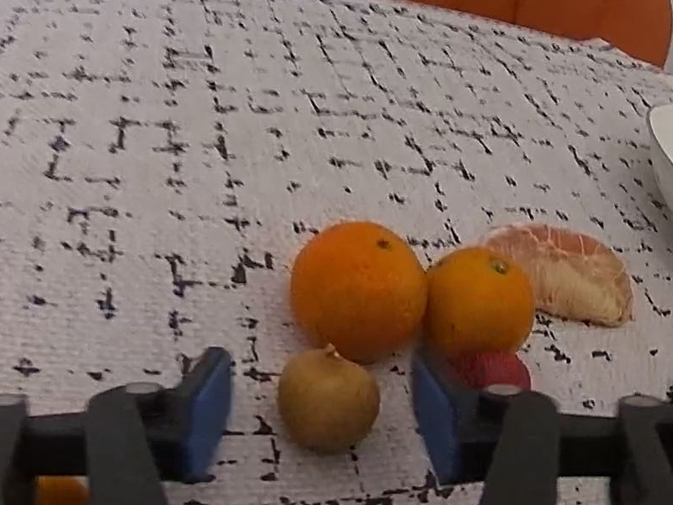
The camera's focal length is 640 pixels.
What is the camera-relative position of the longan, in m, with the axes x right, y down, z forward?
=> (0.001, 0.047, 0.154)
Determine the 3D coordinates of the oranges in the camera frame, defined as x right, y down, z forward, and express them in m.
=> (0.009, 0.022, 0.175)
